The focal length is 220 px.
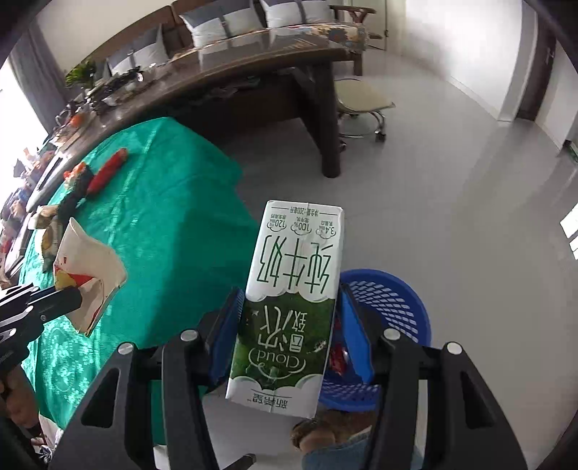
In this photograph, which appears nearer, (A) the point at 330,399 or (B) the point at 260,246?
(B) the point at 260,246

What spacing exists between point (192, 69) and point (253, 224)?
603 mm

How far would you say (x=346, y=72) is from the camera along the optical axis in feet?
4.381

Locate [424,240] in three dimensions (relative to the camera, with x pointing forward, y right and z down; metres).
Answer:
(0.650, 0.461, 0.005)

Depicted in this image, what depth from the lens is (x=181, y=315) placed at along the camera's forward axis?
0.195 m

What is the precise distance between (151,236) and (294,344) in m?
0.204

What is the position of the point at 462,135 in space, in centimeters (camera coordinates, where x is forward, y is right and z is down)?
(89.1, 101.7, -61.0)

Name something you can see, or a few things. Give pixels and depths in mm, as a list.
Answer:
- blue basket [394, 300]: 401 mm
- milk carton [289, 307]: 104 mm

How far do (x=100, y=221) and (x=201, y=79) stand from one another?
1.293 feet

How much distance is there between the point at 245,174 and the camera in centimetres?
87.7

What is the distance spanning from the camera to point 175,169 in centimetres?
26.9

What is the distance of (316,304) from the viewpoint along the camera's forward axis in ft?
0.339

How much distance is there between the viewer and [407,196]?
737 millimetres

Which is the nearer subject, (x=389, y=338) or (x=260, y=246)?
(x=389, y=338)

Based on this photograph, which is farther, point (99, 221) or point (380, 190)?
point (380, 190)

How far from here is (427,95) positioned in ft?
3.671

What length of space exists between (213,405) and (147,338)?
532 millimetres

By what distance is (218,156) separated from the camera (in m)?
0.367
